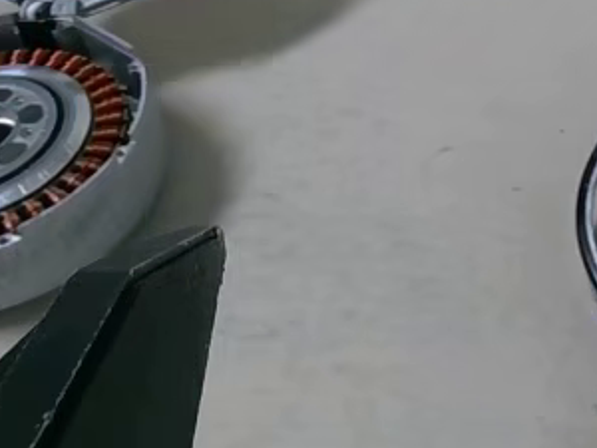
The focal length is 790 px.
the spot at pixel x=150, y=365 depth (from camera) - 3.2in
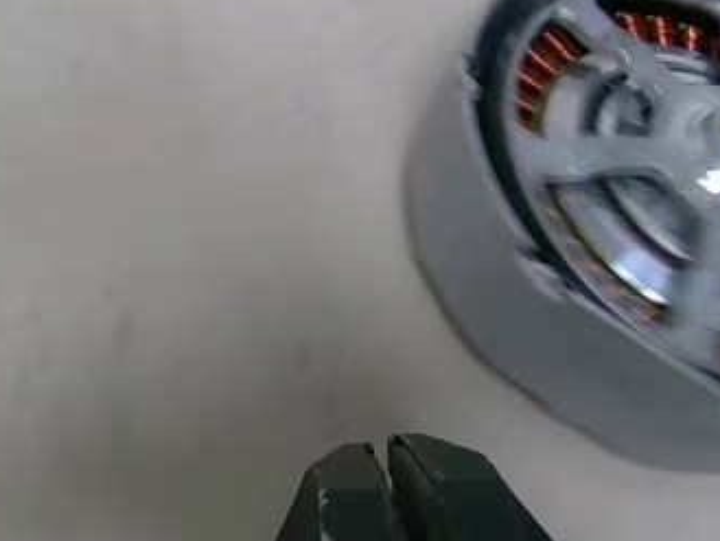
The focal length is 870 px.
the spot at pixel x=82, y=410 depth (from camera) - 4.6in
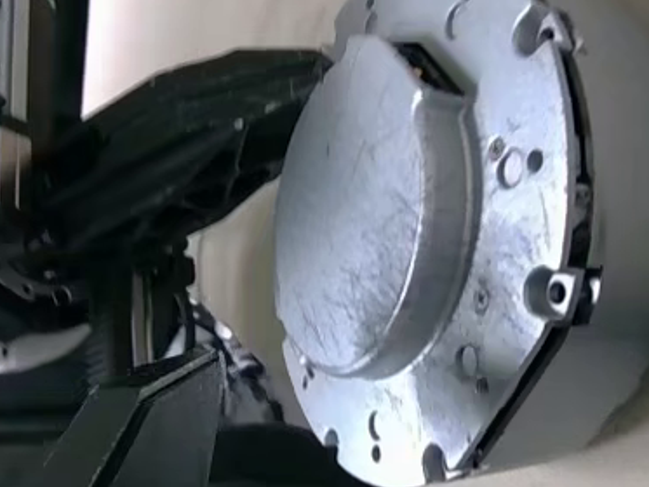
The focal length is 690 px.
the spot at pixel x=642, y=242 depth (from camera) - 3.4in
